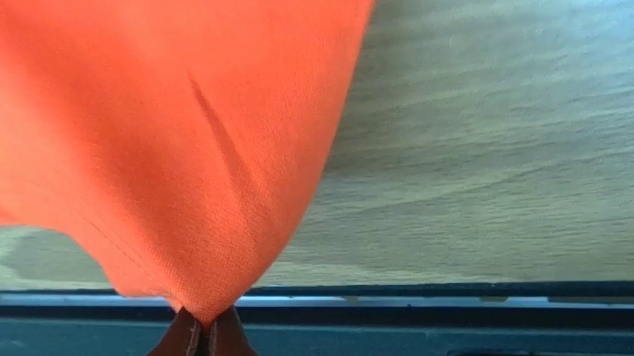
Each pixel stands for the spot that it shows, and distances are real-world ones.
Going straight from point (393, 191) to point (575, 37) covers 0.061 m.
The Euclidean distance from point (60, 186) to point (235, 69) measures 0.075 m.
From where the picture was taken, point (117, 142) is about 0.172 m away.
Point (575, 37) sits 0.156 m from the camera.
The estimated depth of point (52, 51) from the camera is 0.170 m.
